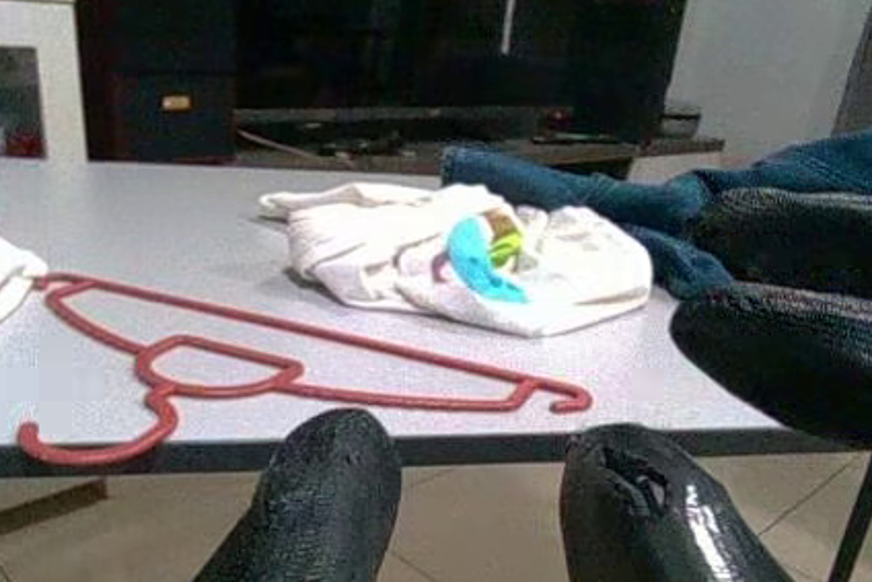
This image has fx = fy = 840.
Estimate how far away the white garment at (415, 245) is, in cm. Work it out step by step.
True size ≈ 25.8 cm
Endpoints: (289, 223), (650, 286)
Size in the image = √((650 − 289)² + (286 − 223)²) = 366 px
Depth = focal length × true size ÷ size in the image = 840 × 25.8 ÷ 366 = 59.2 cm
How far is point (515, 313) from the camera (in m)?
0.528
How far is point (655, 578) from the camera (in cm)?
6.9
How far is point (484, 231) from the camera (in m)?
0.600
